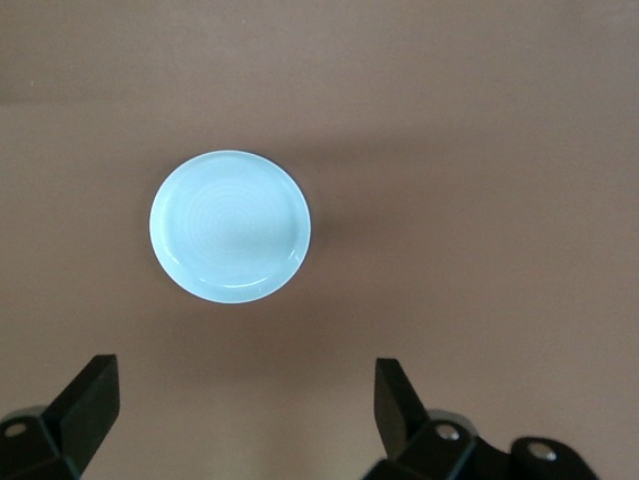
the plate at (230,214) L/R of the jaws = Left.
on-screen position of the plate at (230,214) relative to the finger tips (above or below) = Above.
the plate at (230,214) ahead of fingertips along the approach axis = 352mm.
